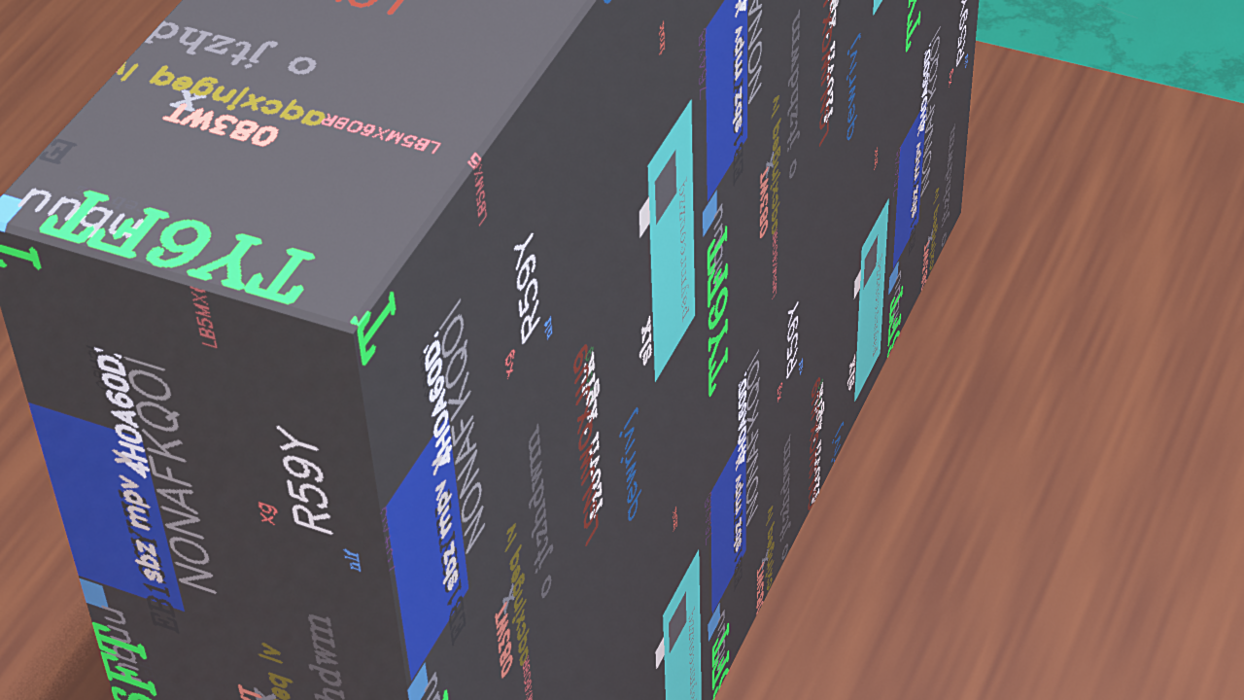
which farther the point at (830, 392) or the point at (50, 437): the point at (830, 392)
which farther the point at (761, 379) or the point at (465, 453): the point at (761, 379)
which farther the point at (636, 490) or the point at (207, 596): the point at (636, 490)
